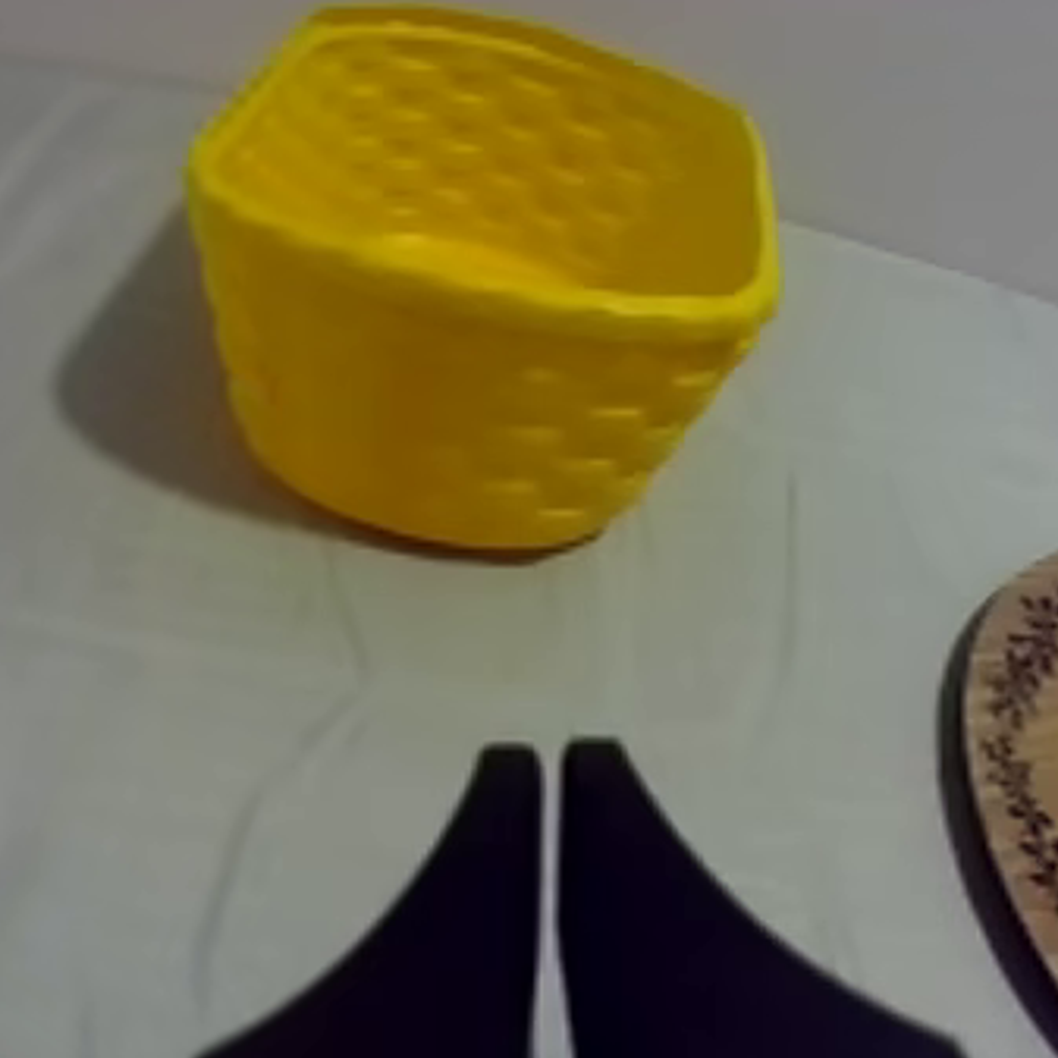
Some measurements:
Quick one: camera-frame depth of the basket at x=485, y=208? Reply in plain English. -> The distance from the camera to the basket at x=485, y=208 is 22 in.
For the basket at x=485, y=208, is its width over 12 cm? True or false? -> True.
